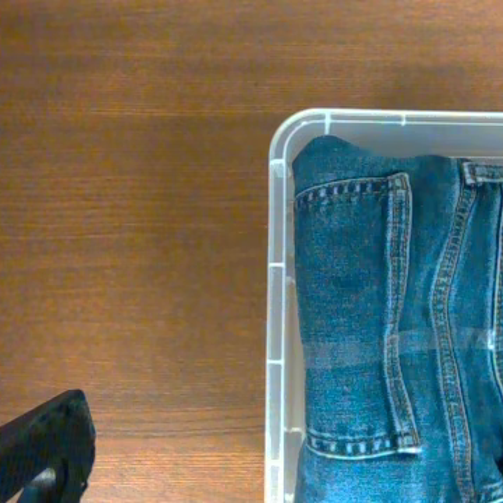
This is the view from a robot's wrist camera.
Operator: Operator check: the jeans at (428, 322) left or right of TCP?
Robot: right
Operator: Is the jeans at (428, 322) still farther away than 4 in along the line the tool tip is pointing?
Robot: yes
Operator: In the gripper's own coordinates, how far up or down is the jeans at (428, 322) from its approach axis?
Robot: down by 3.2 in
